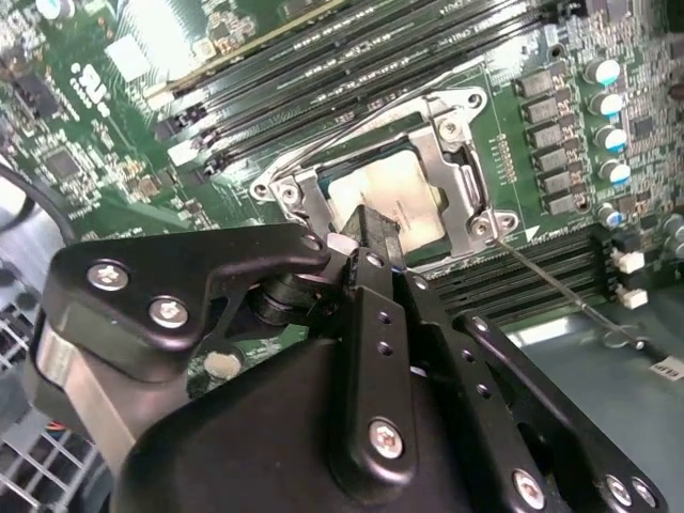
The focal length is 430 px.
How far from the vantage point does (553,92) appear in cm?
16.2

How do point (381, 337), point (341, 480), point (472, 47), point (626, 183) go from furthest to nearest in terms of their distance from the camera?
point (626, 183)
point (472, 47)
point (381, 337)
point (341, 480)

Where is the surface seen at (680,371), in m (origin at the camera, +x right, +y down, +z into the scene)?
(0.139, 0.048, 0.171)

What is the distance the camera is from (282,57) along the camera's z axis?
157 mm

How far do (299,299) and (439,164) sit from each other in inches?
3.35

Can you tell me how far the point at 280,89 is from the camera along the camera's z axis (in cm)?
16.3

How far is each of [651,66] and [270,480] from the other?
0.190 metres

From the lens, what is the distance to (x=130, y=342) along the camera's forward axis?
0.216 feet

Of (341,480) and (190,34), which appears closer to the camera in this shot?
(341,480)

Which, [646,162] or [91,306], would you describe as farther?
[646,162]

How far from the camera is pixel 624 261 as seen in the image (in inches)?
7.03

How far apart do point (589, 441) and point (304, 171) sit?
0.133 meters

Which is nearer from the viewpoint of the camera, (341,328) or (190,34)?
(341,328)

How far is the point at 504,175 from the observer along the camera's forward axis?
180 millimetres

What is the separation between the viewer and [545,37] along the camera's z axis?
0.505 feet

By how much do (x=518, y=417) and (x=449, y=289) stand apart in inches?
4.09

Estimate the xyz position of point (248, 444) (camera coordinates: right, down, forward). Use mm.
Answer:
(-13, 28, 61)

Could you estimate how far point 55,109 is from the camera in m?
0.172

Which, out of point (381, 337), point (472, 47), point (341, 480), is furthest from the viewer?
point (472, 47)

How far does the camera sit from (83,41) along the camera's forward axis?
0.159 metres

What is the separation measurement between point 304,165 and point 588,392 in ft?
0.514

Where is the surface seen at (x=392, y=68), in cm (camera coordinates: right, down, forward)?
(2.0, -6.9, 15.9)

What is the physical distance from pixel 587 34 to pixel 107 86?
0.604 feet
